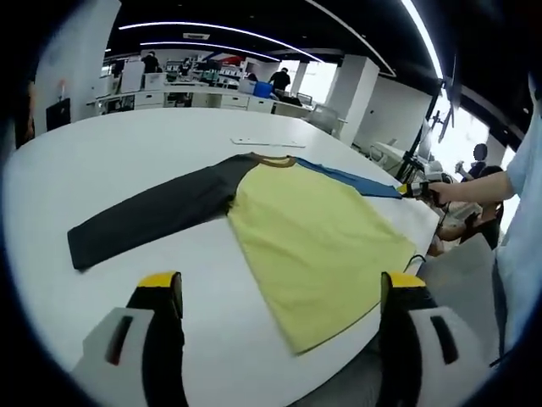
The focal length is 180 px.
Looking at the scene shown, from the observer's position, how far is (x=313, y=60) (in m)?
4.775

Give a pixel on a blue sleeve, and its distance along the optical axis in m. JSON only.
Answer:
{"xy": [351, 177], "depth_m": 0.556}

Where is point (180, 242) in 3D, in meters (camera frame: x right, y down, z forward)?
(-0.130, 0.057, 0.206)

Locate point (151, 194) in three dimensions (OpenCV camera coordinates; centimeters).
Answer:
(-22.3, -0.9, 25.3)

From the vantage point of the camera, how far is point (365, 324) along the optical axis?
17.1 cm

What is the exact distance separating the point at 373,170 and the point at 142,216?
831 mm

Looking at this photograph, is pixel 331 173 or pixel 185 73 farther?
pixel 185 73

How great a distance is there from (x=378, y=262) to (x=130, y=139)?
0.723m

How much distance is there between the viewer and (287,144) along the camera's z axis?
2.118 ft

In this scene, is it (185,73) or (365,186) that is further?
(185,73)

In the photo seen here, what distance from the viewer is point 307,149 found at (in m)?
0.671

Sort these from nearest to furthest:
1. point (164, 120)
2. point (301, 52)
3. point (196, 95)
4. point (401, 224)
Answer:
point (401, 224)
point (164, 120)
point (196, 95)
point (301, 52)

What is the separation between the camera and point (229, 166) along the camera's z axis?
39.0 cm

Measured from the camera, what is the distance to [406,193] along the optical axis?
0.510 meters

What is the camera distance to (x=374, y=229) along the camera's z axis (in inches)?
13.75

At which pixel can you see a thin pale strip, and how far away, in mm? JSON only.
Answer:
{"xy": [267, 142], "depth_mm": 609}

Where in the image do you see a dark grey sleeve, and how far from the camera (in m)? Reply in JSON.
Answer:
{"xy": [144, 222], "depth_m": 0.206}

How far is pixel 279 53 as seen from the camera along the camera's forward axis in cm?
516.9

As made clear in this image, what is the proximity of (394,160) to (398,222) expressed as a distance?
2.122 metres

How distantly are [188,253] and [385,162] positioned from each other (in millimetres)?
2641

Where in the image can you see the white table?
(127, 144)
